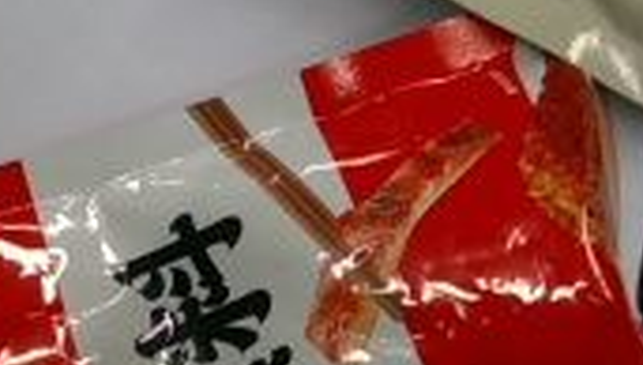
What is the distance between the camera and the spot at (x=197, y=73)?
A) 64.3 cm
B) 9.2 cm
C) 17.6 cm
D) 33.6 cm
C)

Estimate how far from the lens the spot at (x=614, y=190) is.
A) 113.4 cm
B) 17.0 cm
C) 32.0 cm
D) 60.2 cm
B)

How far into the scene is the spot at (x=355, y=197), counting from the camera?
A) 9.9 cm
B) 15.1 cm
B)

